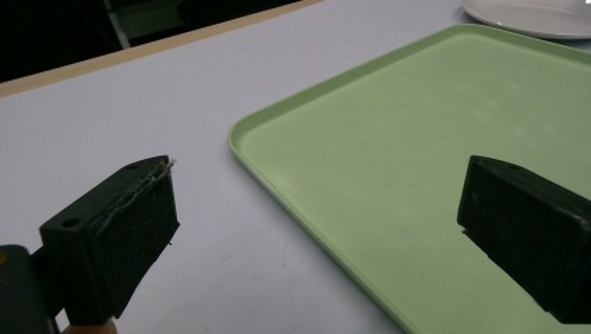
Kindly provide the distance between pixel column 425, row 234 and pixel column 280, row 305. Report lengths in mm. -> around 95 mm
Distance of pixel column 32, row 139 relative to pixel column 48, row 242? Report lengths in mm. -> around 283 mm
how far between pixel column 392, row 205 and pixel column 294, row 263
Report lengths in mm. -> around 75 mm
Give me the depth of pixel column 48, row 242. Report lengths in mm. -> around 59 mm
